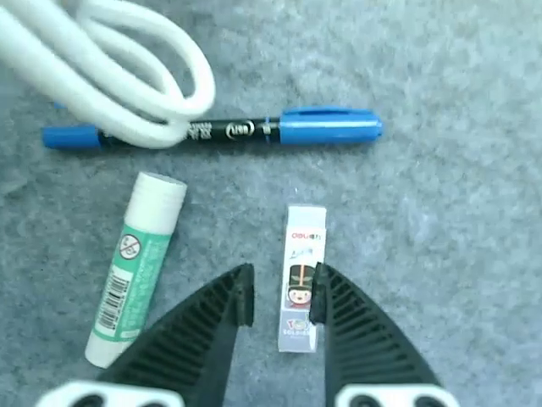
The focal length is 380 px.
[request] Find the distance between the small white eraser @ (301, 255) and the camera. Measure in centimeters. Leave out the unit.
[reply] 15.0
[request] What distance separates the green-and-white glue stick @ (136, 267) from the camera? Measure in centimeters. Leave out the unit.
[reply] 15.1
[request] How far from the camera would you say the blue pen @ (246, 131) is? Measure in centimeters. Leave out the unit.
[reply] 15.3
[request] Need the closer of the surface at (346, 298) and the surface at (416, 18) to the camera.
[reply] surface at (346, 298)
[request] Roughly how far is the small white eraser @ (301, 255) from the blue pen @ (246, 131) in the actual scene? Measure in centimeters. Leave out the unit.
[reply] 5.4
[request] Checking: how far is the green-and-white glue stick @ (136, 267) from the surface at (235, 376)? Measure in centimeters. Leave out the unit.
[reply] 6.6
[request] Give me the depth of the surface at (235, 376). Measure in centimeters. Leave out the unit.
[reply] 17.1
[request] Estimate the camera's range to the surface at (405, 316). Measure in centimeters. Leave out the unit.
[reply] 16.6
